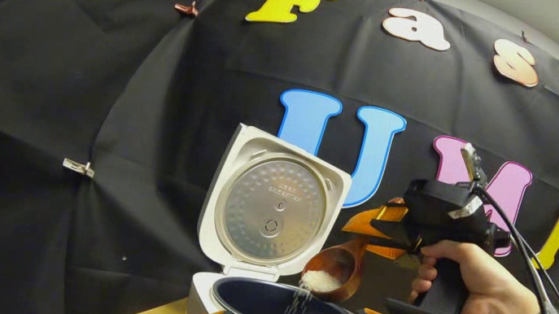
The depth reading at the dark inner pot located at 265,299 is 359 millimeters.
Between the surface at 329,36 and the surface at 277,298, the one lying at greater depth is the surface at 329,36.
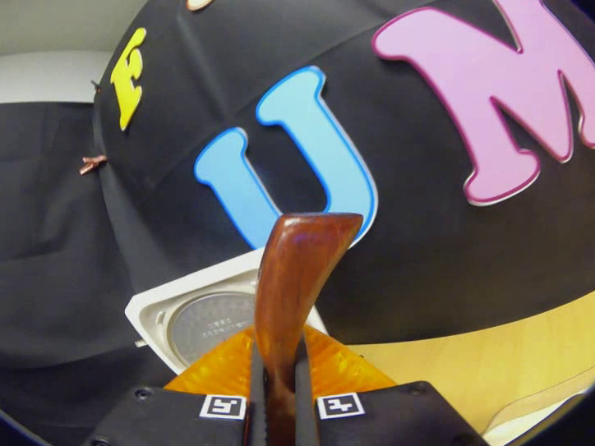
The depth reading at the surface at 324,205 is 403 millimeters.
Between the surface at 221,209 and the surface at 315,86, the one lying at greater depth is the surface at 221,209.
